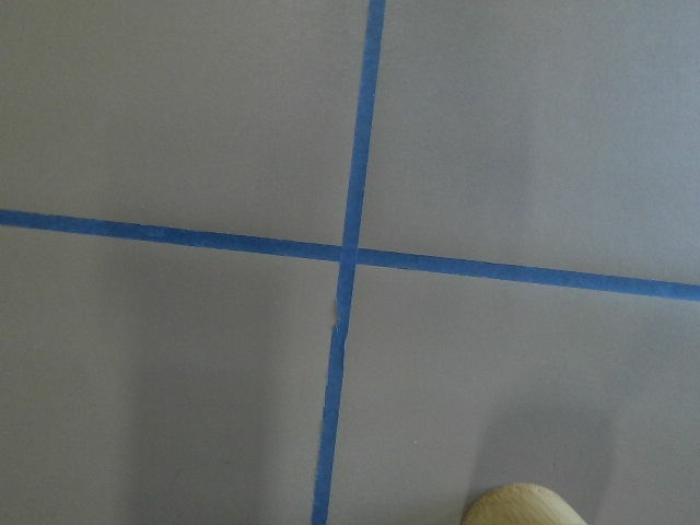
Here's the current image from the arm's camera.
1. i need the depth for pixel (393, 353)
31.7cm
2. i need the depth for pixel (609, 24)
31.3cm
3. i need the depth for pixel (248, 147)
31.3cm
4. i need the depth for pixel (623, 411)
32.0cm
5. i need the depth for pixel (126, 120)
31.1cm
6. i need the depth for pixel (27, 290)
31.3cm
